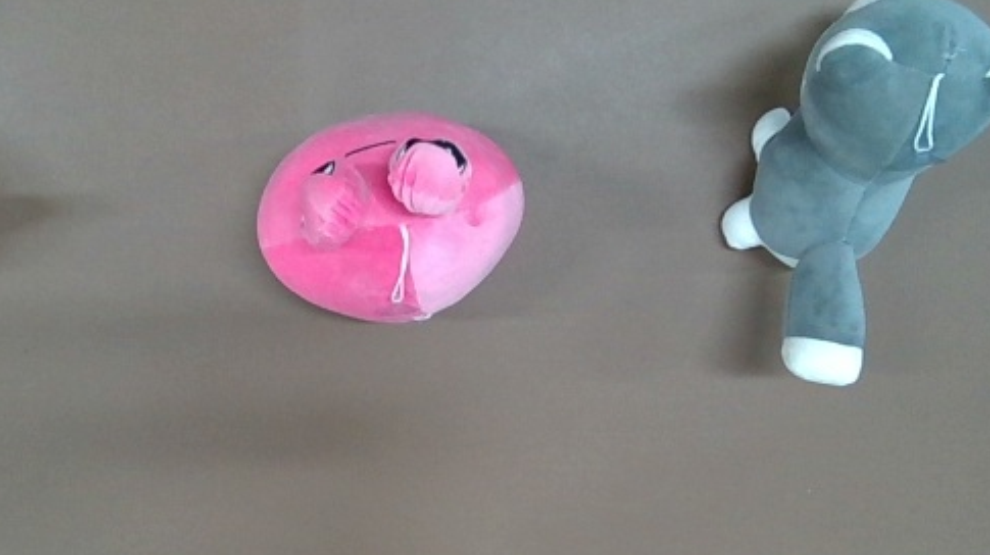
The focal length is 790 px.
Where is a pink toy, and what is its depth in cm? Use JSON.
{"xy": [388, 213], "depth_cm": 49.3}
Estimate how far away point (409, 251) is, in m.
0.511
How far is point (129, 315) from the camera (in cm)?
66.9
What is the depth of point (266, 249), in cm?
56.1
